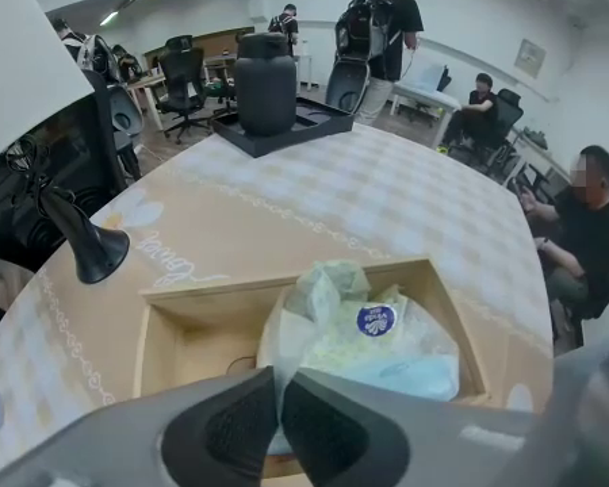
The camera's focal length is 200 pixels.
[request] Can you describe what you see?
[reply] I see a light wooden tray with a plastic-wrapped package in it on a checked tablecloth, with a black container on a black tray behind it and several people in an office-like room.
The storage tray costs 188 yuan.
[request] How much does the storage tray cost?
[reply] The storage tray costs 188 yuan.
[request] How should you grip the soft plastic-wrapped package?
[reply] Gently, without tearing the plastic.
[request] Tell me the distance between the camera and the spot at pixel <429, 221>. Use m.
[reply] The spot at pixel <429, 221> sits about 0.319 metres away.
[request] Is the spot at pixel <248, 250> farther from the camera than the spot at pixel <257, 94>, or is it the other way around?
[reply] It would be the spot at pixel <257, 94>.
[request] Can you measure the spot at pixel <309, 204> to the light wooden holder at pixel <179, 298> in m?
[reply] Roughly 0.233 metres in a straight line.
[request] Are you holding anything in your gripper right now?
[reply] No, my gripper doesn't appear to be holding anything.
